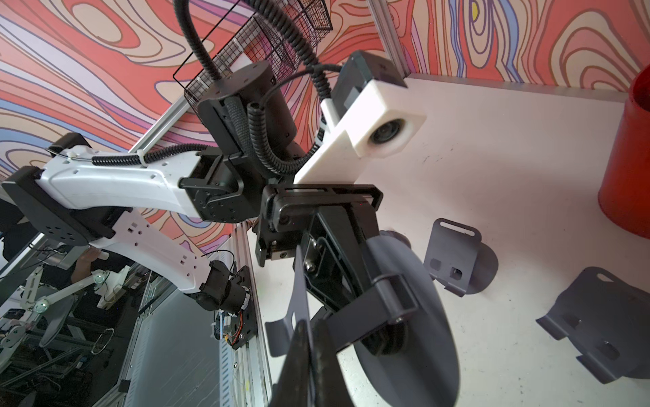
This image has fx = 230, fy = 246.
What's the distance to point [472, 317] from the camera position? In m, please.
That's 0.304m.
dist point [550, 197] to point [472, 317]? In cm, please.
Estimated: 20.0cm.
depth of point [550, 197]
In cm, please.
About 32.8cm.
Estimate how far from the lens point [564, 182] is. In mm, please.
Maybe 328mm.
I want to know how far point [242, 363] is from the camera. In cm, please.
48.4cm, roughly.
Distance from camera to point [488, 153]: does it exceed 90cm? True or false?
false
